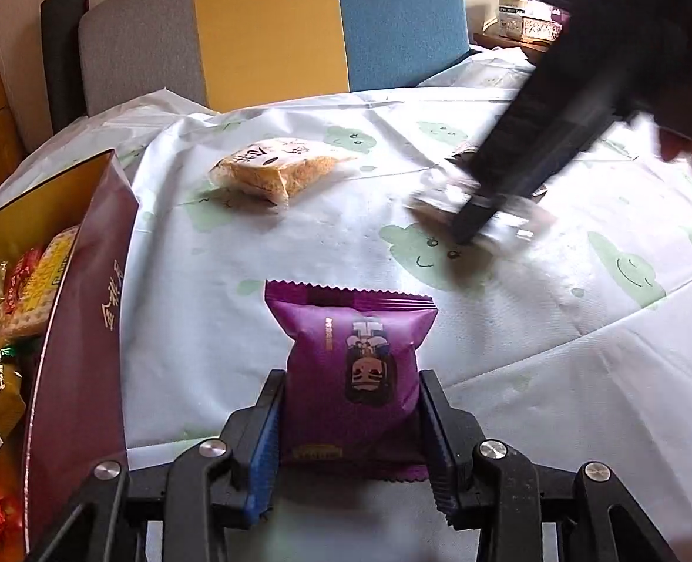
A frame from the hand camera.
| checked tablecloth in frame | False |
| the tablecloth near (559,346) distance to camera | 0.134 m |
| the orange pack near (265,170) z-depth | 0.213 m |
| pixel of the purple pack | (356,375) |
